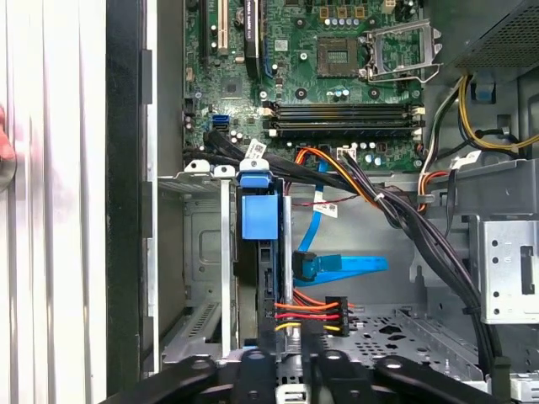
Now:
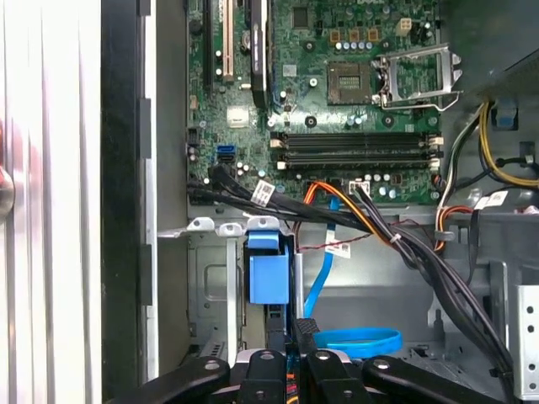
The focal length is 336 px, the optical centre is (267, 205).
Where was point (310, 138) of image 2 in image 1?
[300, 108]
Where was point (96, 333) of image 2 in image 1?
[95, 297]
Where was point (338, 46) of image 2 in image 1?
[327, 22]
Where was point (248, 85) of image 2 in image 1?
[242, 58]
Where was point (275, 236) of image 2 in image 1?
[265, 177]
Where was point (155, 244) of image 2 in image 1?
[155, 182]
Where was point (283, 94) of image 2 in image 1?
[275, 67]
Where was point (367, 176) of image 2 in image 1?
[354, 144]
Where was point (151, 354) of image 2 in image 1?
[151, 283]
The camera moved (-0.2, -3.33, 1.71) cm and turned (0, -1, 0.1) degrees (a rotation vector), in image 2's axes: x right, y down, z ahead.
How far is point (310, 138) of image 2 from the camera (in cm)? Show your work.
In image 1: (300, 108)
Lens distortion: small
Without the rotation = (300, 108) rotated by (0, 1, -0.1) degrees = (306, 108)
Disparity in y = 108 − 138 = -30 px
Pixels from centre = 108 − 205 = -97 px
Depth = (focal length × move down − pixels from centre × move ahead) ÷ disparity = (336 × (-3.33) − (-97) × 1.71) ÷ (-30) = (-1118.88 − (-165.87)) ÷ (-30) = -953.01 ÷ (-30) = 31.8 cm
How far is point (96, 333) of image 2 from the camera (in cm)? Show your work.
In image 1: (95, 297)
Lens distortion: small
Without the rotation = (95, 297) rotated by (0, 1, -0.1) degrees = (102, 296)
Disparity in y = 296 − 333 = -37 px
Pixels from centre = 296 − 205 = 91 px
Depth = (focal length × move down − pixels from centre × move ahead) ÷ disparity = (336 × (-3.33) − 91 × 1.71) ÷ (-37) = (-1118.88 − 155.61) ÷ (-37) = -1274.49 ÷ (-37) = 34.4 cm
